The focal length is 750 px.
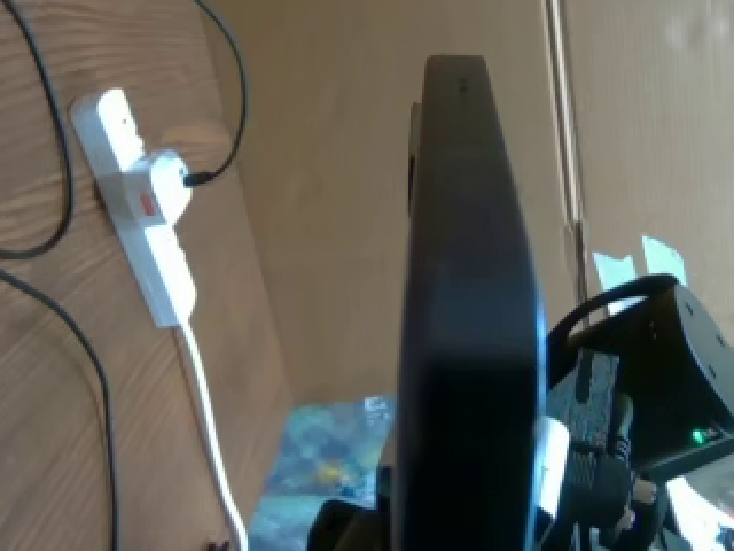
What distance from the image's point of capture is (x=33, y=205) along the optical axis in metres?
0.508

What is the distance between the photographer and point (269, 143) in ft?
3.287

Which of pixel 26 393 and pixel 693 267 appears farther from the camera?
pixel 693 267

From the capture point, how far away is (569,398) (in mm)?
259

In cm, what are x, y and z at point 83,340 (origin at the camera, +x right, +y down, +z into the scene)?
(-20.0, 4.6, 54.1)

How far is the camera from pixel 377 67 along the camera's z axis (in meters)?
0.961

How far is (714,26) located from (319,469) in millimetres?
835

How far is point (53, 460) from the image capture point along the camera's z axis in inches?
19.12

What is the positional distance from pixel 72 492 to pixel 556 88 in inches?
29.12

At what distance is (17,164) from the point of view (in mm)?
498

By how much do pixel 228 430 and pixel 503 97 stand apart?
53.7cm

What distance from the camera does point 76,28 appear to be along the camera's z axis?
1.997 feet

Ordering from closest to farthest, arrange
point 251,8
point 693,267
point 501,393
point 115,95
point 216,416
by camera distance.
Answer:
point 501,393 < point 115,95 < point 216,416 < point 251,8 < point 693,267

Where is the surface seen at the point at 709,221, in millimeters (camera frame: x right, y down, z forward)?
(473, -75, 999)

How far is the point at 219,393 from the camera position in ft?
2.643

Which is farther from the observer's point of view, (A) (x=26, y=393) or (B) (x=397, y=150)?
(B) (x=397, y=150)

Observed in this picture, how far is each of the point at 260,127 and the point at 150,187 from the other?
42.3 centimetres
